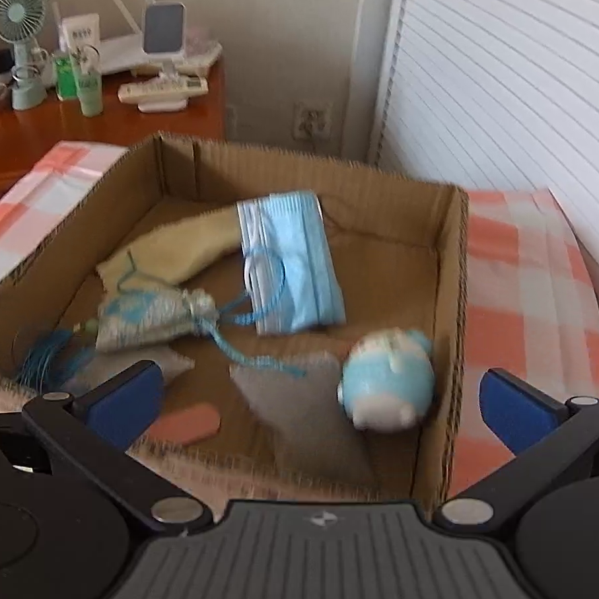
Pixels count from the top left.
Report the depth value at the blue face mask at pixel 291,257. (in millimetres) 301 mm.
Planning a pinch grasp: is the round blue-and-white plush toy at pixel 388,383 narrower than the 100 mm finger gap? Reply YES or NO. YES.
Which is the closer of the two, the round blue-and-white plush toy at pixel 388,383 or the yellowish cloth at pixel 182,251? The round blue-and-white plush toy.
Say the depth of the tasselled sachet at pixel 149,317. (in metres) 0.273 m.
